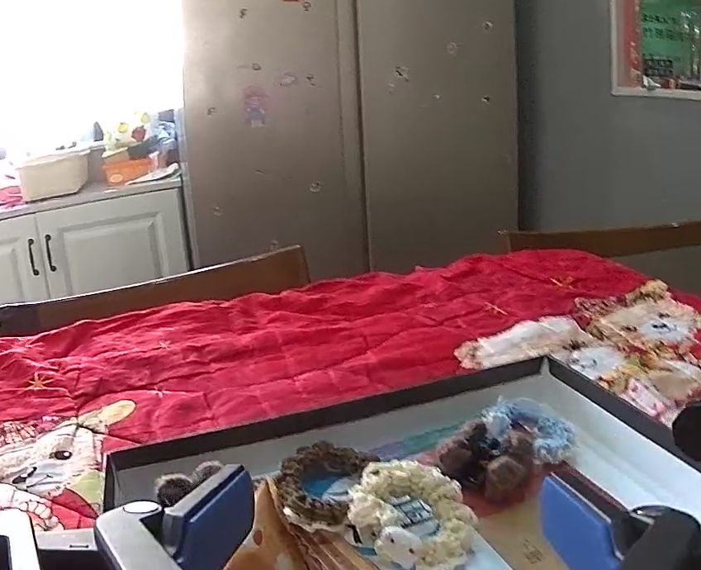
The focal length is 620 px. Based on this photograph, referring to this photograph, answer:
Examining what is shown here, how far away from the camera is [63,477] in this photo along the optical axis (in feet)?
1.27

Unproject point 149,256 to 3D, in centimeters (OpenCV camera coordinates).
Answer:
(-61.1, -9.2, 180.5)

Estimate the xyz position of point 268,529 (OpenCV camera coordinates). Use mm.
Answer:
(-40, 113, 271)

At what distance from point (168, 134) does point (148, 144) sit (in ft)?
0.24

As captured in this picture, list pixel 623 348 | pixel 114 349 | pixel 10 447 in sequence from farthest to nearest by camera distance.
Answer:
pixel 114 349 > pixel 623 348 > pixel 10 447

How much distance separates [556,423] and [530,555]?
0.403 feet

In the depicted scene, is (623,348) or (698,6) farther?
(698,6)

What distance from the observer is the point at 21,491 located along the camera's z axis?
0.38 meters

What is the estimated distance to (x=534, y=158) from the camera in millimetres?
1709

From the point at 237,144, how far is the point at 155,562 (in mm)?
1460

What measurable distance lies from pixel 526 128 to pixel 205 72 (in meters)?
0.93

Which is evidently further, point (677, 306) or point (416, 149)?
point (416, 149)

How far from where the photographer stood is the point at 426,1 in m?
1.50

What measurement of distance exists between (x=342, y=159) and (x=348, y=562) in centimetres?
133.8

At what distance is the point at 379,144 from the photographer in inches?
61.78

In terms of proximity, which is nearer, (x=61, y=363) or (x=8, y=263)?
(x=61, y=363)

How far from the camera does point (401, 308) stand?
0.67 metres

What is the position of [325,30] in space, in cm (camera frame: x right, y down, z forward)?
(-7.1, -63.6, 145.2)

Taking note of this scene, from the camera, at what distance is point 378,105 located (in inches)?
60.68

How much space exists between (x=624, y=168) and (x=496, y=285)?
2.858 ft

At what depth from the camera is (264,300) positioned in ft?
2.30

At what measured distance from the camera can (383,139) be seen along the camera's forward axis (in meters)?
1.57

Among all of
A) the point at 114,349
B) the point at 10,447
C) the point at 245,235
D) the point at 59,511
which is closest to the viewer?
the point at 59,511
